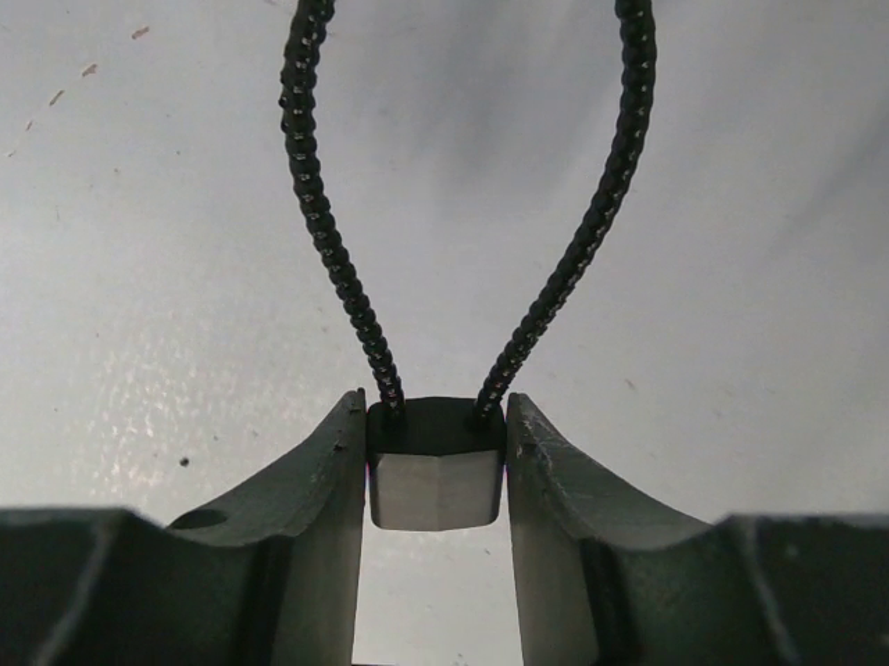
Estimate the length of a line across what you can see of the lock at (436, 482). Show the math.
Actual size ≈ 3.4 cm
Endpoints: (436, 397), (436, 530)
Size in the image = 530 - 397 = 133 px
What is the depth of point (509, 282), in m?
0.199
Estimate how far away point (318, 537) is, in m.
0.077
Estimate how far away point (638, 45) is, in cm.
9.5
